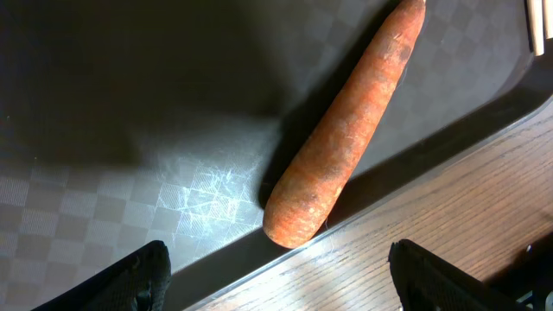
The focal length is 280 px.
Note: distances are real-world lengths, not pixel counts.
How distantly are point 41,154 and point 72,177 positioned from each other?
0.047 feet

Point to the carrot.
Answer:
[346, 139]

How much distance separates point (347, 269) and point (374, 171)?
0.071 metres

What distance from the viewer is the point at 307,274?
176 millimetres

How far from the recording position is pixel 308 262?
173 millimetres

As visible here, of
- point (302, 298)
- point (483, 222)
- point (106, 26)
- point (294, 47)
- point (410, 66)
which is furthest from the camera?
point (483, 222)

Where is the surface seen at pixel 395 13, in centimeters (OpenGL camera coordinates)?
(5.4, 6.6, -12.8)

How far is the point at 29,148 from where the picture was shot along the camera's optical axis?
0.364 ft

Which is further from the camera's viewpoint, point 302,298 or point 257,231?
point 302,298

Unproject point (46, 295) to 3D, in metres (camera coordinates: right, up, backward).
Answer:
(-0.109, -0.065, -0.130)

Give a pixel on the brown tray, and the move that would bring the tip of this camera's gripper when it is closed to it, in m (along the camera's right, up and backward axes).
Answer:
[104, 113], offset (-0.071, 0.051, -0.020)

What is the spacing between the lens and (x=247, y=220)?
149 millimetres

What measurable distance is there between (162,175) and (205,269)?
5.5 cm

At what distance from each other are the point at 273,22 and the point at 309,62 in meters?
0.024

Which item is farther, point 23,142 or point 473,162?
point 473,162

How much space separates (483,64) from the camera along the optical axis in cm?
16.3

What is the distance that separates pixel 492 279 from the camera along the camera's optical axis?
0.235 m

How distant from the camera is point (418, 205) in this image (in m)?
0.186

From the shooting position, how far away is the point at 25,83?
0.343ft
